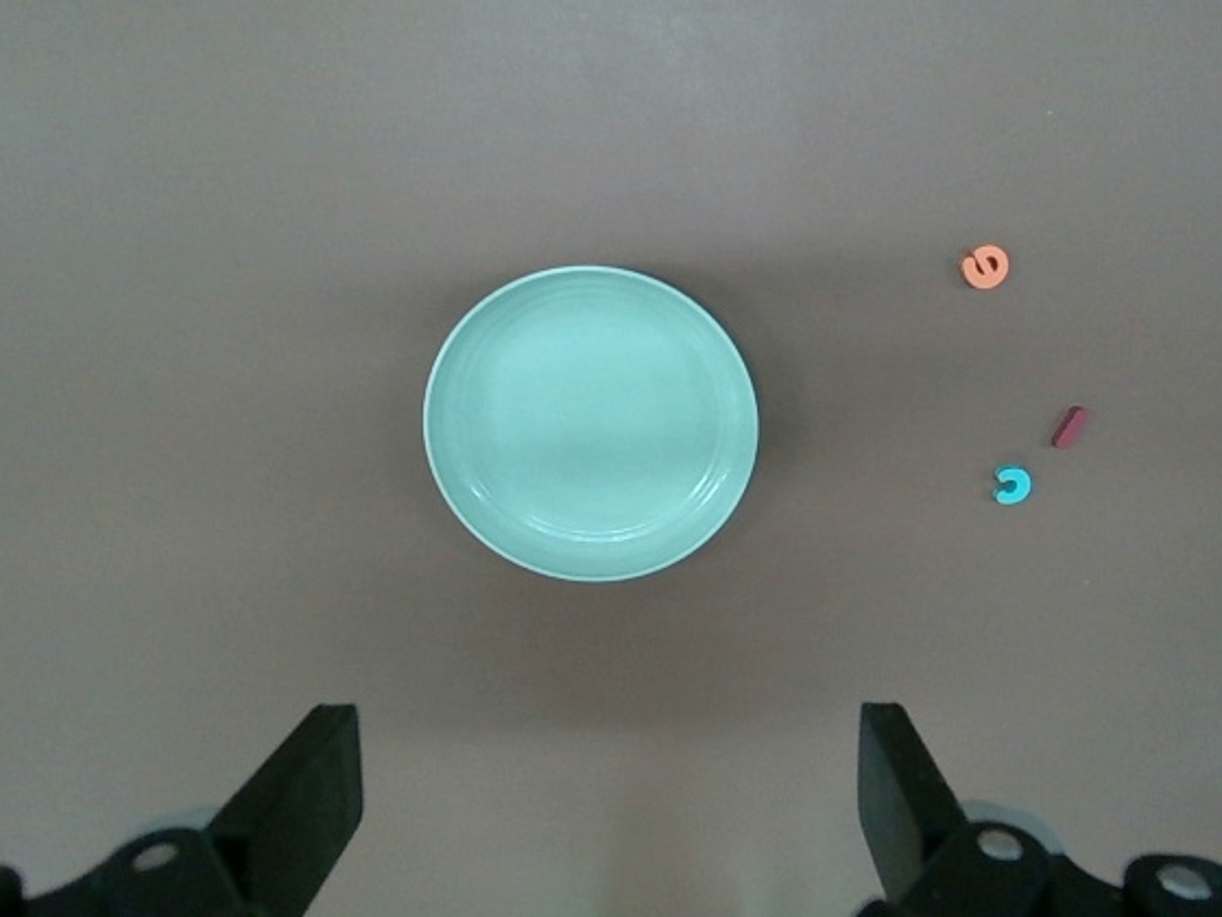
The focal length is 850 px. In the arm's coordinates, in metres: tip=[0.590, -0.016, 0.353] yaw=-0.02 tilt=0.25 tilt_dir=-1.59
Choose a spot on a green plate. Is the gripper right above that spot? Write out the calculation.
Green plate: pixel (588, 415)
Spot straight below the gripper: (646, 310)
Offset right in the image ≈ -0.038 m
Offset up in the image ≈ -0.066 m
Image right, in the arm's axes = (cos(yaw), sin(yaw)) = (cos(-0.02), sin(-0.02)) = (1.000, -0.020)
Image up, in the arm's axes = (-sin(yaw), cos(yaw)) = (0.020, 1.000)
Move = offset right * image right + offset up * image up = -0.038 * (1.000, -0.020) + (-0.066) * (0.020, 1.000) = (-0.039, -0.065) m
Target = tip + move = (0.590, -0.016) + (-0.039, -0.065) = (0.551, -0.081) m
Distance to move = sqrt((-0.039)^2 + (-0.065)^2) = 0.076 m
Lined up (within 0.02 m)? 0.076 >= 0.02, so no
